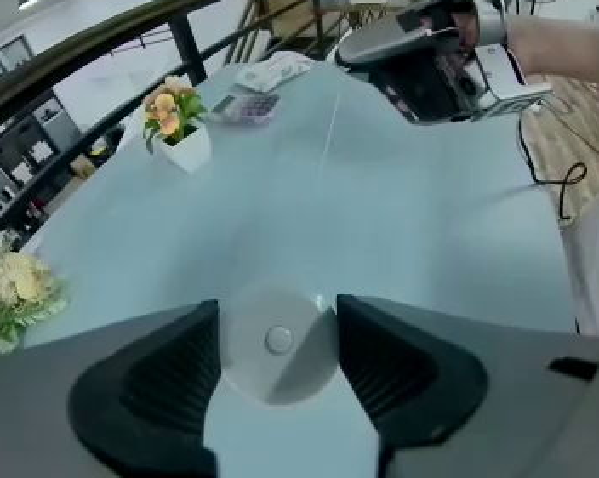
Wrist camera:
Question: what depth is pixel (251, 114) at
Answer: 17.1 in.

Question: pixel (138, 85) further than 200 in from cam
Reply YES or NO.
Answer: NO.

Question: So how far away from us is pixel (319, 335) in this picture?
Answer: 4.1 in.

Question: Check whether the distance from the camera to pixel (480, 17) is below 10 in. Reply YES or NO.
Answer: YES.

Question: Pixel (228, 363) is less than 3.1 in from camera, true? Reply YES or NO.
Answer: NO.

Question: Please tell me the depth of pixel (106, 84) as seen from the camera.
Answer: 139.6 in.

